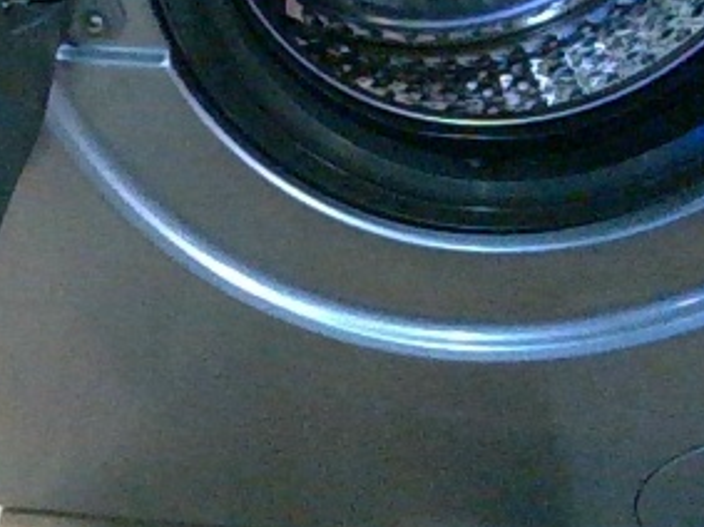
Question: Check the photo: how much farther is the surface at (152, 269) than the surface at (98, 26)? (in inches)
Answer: 3.5 in

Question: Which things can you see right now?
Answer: Washing machine front, dark door seal, shiny metal drum

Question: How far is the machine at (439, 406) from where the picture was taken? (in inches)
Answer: 25.1 in

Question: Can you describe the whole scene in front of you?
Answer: I'm looking closely at the front of a front-loading washing machine, with its round opening at the top of the view. A dark rubber seal surrounds the shiny metal drum, and a raised, curved ridge runs across the grey panel below it. The image is dim and grainy, with a bluish shine on the edges.

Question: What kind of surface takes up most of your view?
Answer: A smooth grey appliance front panel

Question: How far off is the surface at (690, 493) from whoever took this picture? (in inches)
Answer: 27.0 in

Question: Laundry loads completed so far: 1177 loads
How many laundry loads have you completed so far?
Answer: I have completed 1177 loads so far.

